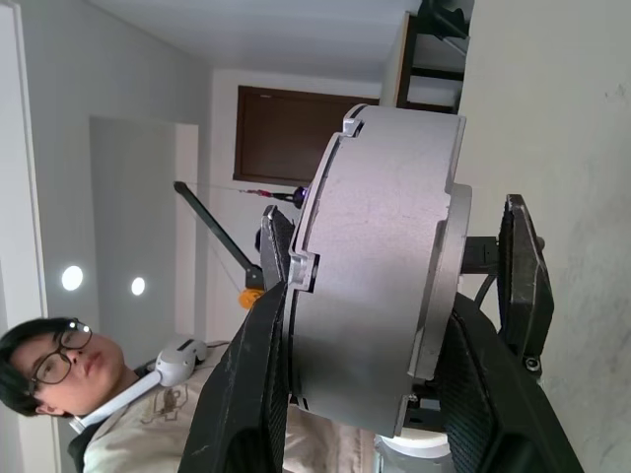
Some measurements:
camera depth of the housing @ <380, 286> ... 7.6 cm
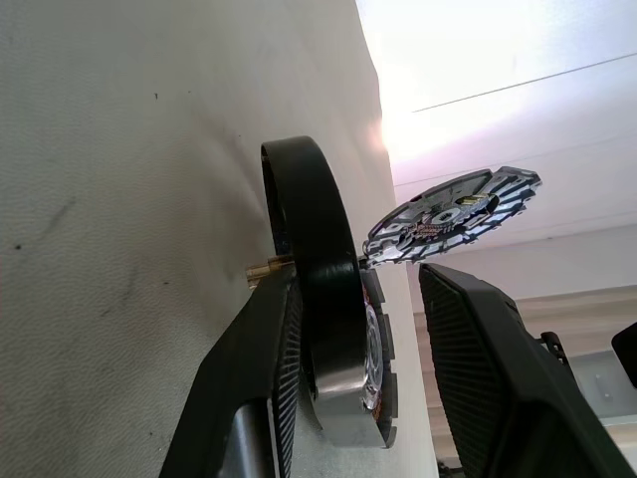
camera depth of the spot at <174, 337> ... 9.9 cm
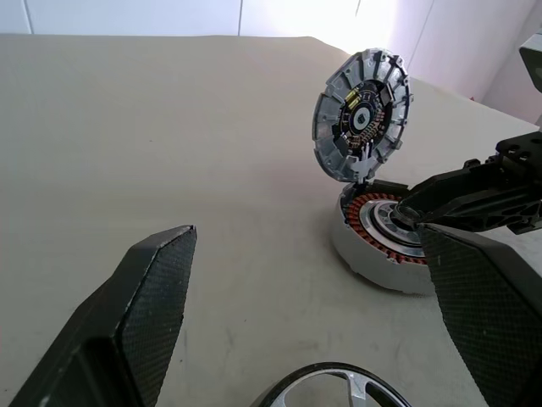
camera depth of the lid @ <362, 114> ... 22.3 cm
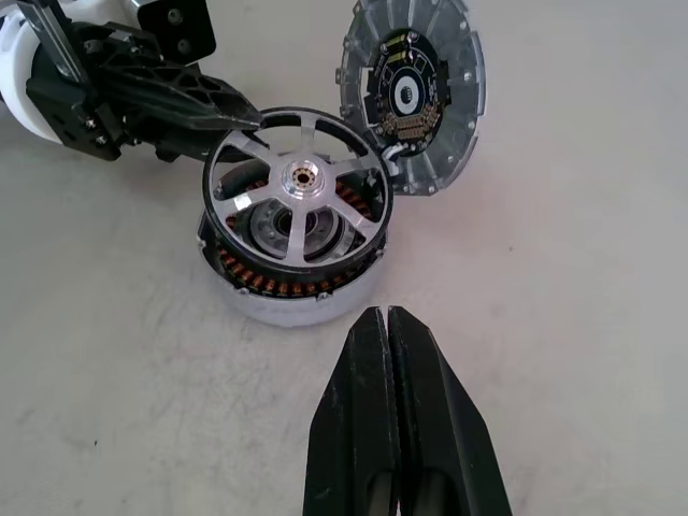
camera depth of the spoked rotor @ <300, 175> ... 19.6 cm
